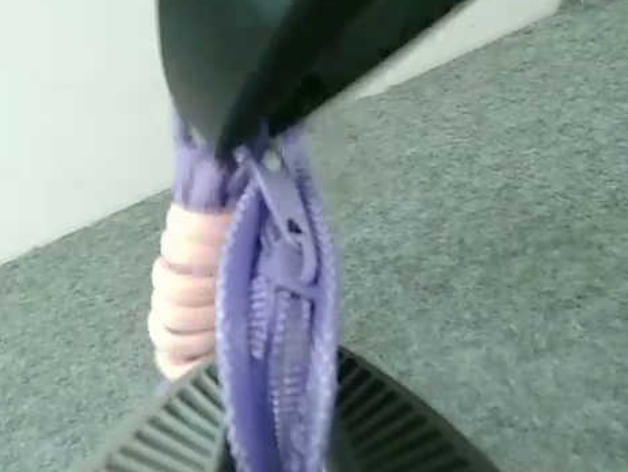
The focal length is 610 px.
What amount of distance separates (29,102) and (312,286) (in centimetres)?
41.1

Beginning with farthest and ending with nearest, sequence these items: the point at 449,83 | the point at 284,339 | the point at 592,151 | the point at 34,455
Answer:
the point at 449,83 → the point at 592,151 → the point at 34,455 → the point at 284,339

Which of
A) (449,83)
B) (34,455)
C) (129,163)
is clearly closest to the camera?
(34,455)

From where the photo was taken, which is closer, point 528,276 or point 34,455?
point 34,455

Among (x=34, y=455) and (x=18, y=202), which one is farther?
(x=18, y=202)

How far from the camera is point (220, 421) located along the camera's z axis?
0.10 m

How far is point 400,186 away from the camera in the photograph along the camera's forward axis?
1.546 feet

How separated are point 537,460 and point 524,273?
0.13 meters

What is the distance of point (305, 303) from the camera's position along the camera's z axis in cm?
10.4

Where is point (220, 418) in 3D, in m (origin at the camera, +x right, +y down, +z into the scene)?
(-0.015, 0.030, 0.101)

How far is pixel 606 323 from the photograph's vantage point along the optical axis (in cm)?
33.5

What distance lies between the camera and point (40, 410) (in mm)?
360

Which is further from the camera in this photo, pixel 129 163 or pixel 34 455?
pixel 129 163

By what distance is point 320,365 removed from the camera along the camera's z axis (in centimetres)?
10.3

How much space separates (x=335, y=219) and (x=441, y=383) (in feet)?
0.55

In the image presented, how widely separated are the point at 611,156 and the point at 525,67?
0.17 m

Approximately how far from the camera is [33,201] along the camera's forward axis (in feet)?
1.57

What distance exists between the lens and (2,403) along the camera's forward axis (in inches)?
14.59

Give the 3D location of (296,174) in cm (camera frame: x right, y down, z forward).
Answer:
(-0.3, -1.2, 11.6)

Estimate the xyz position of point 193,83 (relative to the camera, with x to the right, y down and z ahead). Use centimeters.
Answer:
(-1.8, -2.3, 9.1)

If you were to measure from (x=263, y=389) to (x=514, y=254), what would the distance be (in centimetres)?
32.0

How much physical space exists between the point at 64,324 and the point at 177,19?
0.37 metres

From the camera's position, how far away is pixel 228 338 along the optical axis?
10.1cm
